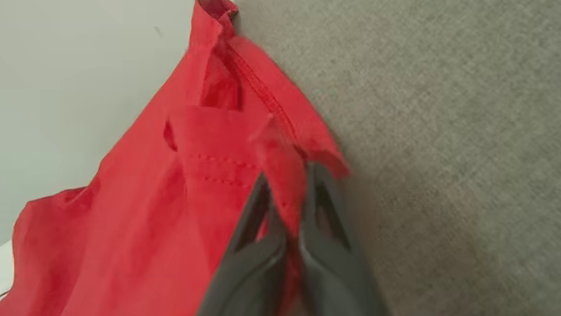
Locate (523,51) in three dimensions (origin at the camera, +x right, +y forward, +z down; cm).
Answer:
(7.1, 13.6, -3.2)

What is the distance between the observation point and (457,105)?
0.15 meters

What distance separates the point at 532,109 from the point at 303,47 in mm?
124

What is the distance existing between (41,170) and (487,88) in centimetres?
59.9

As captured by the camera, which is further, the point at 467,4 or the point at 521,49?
the point at 467,4

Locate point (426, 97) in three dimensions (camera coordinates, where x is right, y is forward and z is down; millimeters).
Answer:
(49, 156, -20)

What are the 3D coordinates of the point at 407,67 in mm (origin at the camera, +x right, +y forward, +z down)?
(46, 169, -33)

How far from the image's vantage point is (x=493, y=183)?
12.7 cm

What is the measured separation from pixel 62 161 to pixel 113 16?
205mm

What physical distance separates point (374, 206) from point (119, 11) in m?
0.45

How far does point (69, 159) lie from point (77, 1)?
20.4 centimetres

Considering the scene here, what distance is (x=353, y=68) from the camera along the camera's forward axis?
0.19 meters

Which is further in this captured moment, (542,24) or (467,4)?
(467,4)

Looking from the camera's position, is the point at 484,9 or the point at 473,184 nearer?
the point at 473,184

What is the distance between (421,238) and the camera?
137mm

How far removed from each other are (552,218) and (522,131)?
27mm

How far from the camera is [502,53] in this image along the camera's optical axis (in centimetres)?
14.2

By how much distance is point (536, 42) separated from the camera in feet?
0.44

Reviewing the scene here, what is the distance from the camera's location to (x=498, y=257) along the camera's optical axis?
118mm

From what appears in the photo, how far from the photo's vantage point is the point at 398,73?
17.1cm

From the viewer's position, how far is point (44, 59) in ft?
1.75
